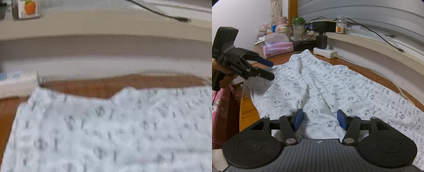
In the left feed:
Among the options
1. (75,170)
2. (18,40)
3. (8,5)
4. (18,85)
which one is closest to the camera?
(75,170)

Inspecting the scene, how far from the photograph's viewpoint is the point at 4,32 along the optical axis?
1.167 ft

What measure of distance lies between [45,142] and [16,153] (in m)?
0.032

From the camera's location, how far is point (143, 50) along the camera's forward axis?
0.445m

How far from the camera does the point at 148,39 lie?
438 mm

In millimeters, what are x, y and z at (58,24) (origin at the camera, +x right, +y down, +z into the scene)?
(-72, -98, 366)

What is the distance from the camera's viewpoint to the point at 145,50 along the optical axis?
445 millimetres

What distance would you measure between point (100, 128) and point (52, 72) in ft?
0.660

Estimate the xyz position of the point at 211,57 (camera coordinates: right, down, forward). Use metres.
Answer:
(0.214, -0.066, 0.468)

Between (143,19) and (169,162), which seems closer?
(169,162)

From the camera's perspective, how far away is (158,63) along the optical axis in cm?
45.8

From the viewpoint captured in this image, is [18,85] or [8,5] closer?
[18,85]

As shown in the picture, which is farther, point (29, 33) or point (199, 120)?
point (29, 33)

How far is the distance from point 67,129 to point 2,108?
125 mm

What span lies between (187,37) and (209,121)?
0.164 m

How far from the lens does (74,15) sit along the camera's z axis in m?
0.392

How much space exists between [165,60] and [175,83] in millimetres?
52

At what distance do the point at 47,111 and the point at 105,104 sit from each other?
7.6cm

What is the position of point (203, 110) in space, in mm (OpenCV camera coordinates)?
(140, 30, 330)

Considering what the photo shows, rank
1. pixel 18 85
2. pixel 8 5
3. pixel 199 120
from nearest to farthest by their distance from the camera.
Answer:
pixel 199 120, pixel 18 85, pixel 8 5

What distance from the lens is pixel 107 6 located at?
0.446 m

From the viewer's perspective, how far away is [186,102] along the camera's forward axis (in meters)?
0.346

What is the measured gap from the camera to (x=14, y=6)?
1.177 ft
